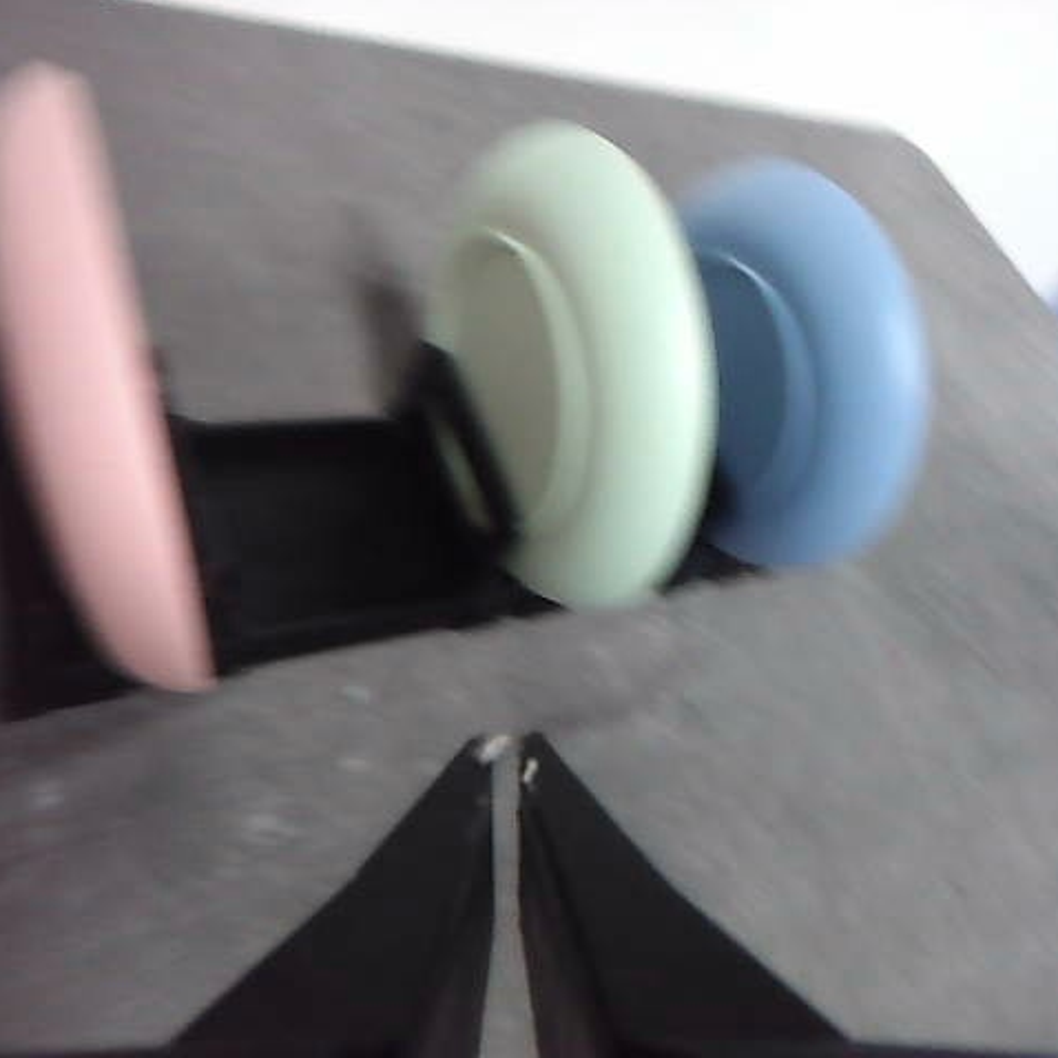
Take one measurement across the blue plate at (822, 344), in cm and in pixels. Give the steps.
Actual span: about 17.5 cm
Edge pixels: (795, 165), (826, 560)
Span in pixels = sqrt((826 - 795)^2 + (560 - 165)^2) = 396 px
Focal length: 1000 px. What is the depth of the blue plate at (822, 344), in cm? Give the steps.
Distance = focal length * actual span / span in pixels = 1000 * 17.5 / 396 = 44.2 cm
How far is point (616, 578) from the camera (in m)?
0.384
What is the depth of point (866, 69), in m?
0.957
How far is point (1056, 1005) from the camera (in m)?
0.495
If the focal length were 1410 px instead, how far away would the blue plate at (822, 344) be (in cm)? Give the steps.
Distance = focal length * actual span / span in pixels = 1410 * 17.5 / 396 = 62.3 cm
